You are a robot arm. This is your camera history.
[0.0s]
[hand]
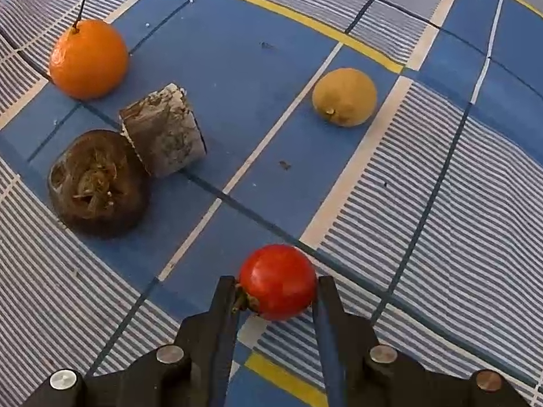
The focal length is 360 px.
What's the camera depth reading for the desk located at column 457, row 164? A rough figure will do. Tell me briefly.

About 153 millimetres from the camera.

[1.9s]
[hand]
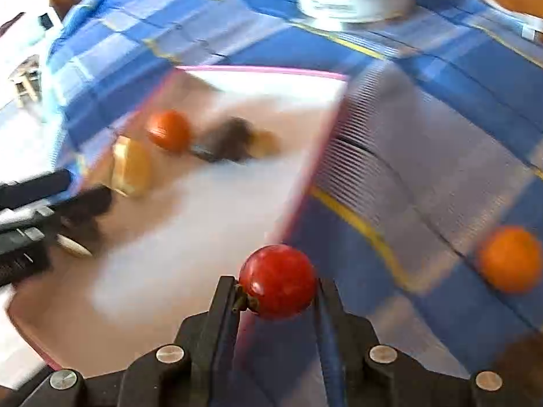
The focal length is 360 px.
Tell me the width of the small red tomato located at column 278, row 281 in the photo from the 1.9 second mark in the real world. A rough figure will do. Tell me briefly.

27 millimetres, roughly.

